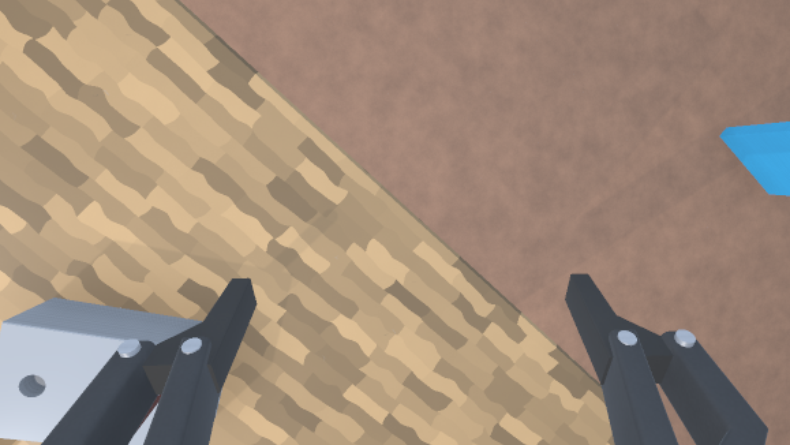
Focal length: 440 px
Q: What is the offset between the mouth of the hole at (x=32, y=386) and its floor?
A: 0.011 metres
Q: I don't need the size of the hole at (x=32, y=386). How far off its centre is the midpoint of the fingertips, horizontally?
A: 0.176 metres
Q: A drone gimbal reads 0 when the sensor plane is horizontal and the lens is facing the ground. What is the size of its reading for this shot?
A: 10 deg
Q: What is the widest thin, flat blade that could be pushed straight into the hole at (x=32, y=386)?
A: 0.011 metres
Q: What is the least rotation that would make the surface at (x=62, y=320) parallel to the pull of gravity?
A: 0 deg
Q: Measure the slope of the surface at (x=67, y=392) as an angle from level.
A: 0 deg
